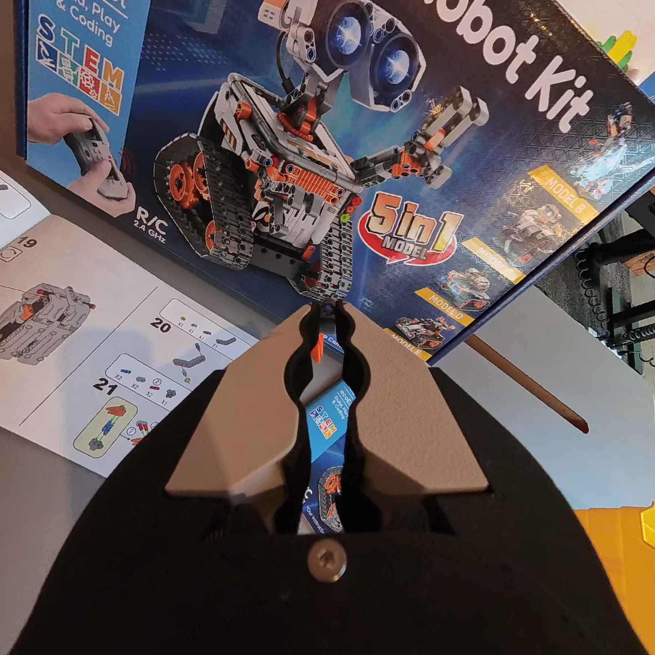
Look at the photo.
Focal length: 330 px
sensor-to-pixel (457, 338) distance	23.8cm
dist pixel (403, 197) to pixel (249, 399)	15.4cm
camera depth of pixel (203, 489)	6.4cm
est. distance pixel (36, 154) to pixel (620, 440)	67.3cm
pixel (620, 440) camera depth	42.7cm
